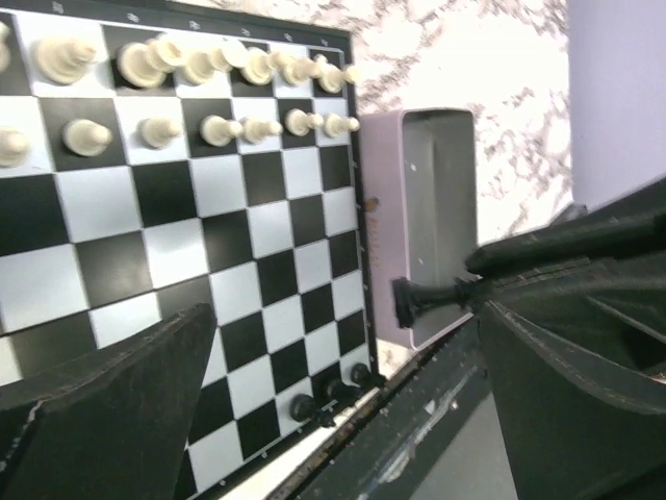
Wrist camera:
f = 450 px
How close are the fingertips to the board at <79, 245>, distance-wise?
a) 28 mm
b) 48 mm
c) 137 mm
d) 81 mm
c

